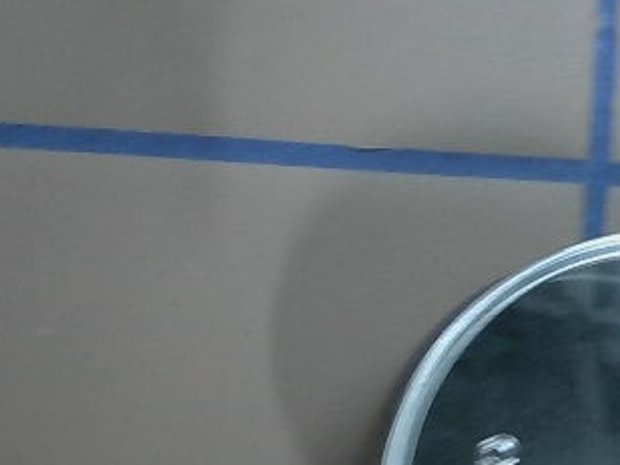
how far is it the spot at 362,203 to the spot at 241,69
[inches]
2.8
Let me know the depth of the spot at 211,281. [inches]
15.0
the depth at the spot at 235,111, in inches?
15.1
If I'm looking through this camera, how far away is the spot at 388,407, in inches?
14.8
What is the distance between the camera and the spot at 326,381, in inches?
14.8
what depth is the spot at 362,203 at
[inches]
14.9
